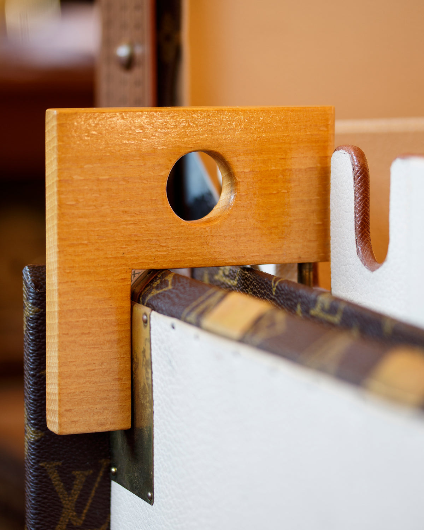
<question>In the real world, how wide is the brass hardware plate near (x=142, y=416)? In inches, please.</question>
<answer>0.6in</answer>
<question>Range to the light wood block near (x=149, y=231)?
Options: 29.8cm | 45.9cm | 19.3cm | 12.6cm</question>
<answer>29.8cm</answer>
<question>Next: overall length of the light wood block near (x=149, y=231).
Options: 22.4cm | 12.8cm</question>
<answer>12.8cm</answer>
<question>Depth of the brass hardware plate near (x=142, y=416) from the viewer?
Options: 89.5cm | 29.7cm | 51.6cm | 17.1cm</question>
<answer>29.7cm</answer>
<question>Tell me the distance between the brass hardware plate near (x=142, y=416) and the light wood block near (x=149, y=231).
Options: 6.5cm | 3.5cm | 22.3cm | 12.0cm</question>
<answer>6.5cm</answer>
